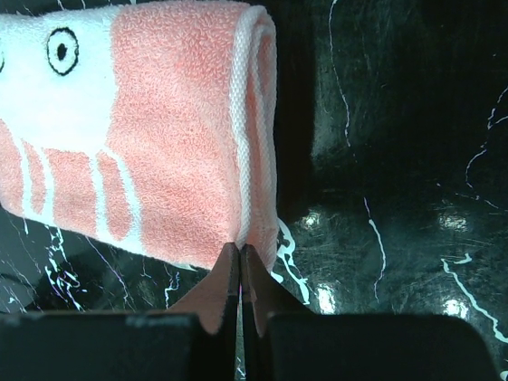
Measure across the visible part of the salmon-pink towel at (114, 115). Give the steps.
Real span ≈ 11.4 cm
Edge pixels: (114, 6), (114, 244)
Apparent span = 244 - 6 = 238 px
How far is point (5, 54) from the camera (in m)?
0.166
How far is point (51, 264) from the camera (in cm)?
30.5
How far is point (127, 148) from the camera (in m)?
0.162
